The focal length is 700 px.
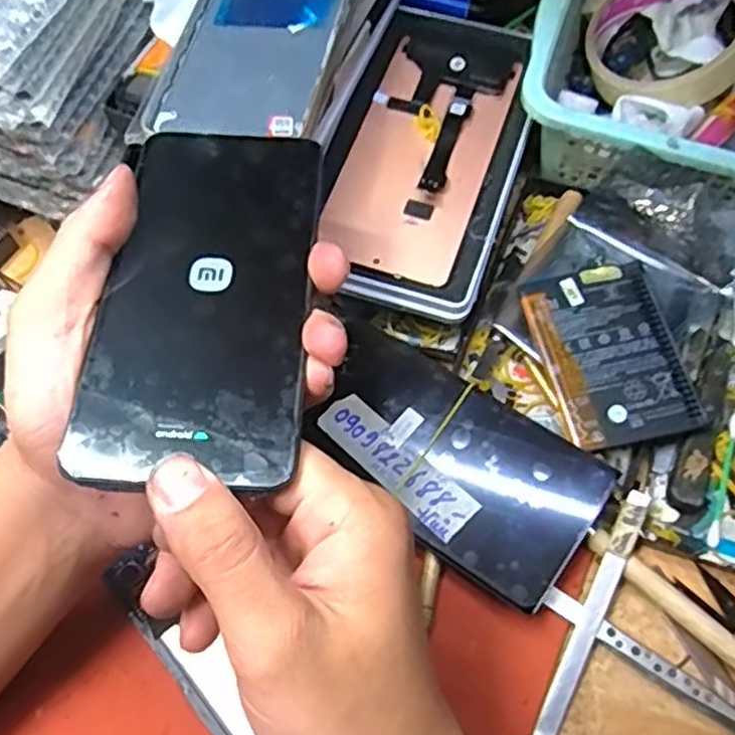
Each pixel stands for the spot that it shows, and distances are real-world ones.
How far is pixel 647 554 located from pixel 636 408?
0.227 ft

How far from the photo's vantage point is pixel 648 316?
354 mm

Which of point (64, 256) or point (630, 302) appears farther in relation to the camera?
point (630, 302)

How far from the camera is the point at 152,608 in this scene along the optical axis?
0.219 m

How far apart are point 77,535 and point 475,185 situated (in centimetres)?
25.5

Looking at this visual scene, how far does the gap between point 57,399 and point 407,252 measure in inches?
7.45

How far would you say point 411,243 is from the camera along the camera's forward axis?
14.05 inches

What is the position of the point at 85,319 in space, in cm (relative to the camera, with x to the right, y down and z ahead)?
(-9.6, -1.6, 23.8)

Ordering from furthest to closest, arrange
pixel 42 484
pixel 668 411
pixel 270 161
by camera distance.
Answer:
pixel 668 411, pixel 270 161, pixel 42 484

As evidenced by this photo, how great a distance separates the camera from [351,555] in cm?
20.6

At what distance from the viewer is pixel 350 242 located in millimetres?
357

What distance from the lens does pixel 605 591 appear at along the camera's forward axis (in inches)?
12.35

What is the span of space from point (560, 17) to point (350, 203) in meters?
0.143

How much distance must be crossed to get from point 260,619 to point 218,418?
6.6cm

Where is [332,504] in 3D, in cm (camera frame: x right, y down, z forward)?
(-1.1, 4.2, 21.3)

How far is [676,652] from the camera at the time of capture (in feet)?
1.039

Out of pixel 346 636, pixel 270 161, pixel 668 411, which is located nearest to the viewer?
pixel 346 636

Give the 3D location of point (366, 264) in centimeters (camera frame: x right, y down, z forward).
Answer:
(-0.1, -5.0, 35.0)

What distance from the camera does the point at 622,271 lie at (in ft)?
1.196

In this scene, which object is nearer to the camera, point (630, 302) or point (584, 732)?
point (584, 732)

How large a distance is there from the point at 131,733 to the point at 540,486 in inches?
8.32

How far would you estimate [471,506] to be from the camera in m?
0.317

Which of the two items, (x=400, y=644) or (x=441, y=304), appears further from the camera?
(x=441, y=304)
